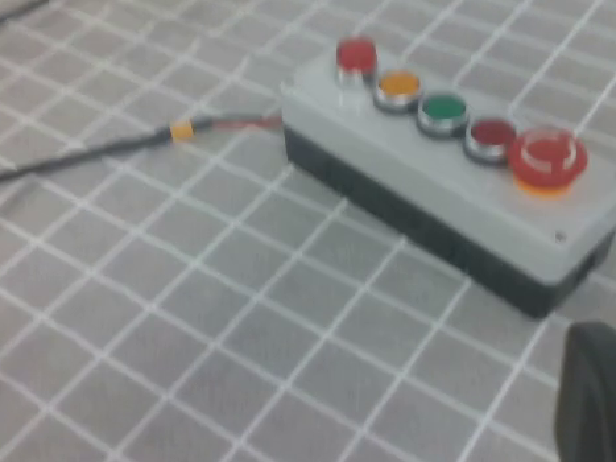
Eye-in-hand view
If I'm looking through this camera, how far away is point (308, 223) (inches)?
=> approximately 19.6 in
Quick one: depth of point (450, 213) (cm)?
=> approximately 43.6 cm
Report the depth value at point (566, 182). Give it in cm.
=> approximately 40.4 cm
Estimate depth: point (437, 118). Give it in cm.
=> approximately 44.1 cm
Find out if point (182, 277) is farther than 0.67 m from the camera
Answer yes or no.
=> no
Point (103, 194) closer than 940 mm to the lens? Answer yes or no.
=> yes
